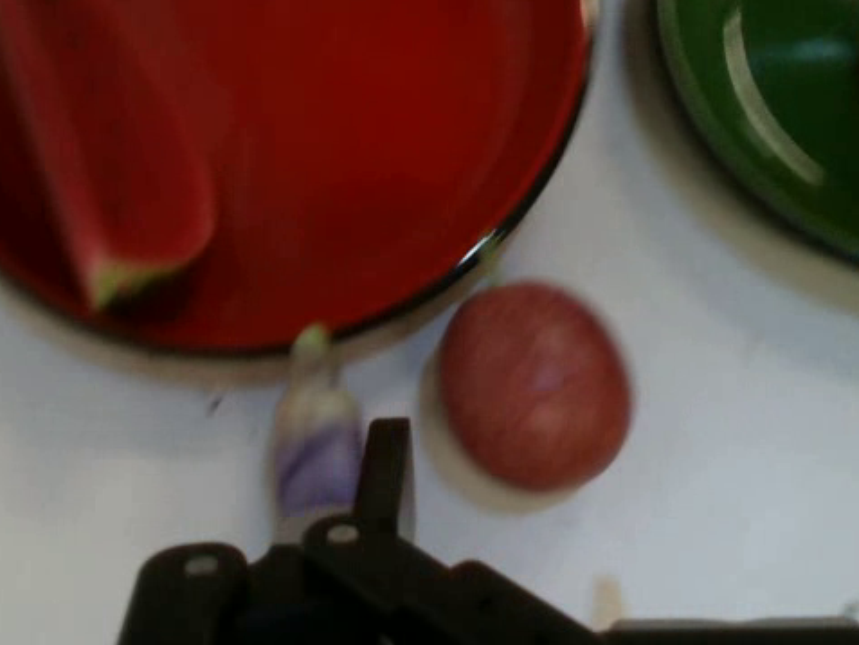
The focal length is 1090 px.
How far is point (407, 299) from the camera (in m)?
0.35
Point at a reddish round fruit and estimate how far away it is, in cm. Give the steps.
Position in the image: (533, 379)
Opposite edges: (534, 283), (534, 489)
Apparent size = 489 - 283 = 206 px
Real size ≈ 6.3 cm
Depth = focal length · real size / apparent size = 1090 · 6.3 / 206 = 33.3 cm
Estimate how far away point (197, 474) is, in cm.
37.8
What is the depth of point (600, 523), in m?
0.36
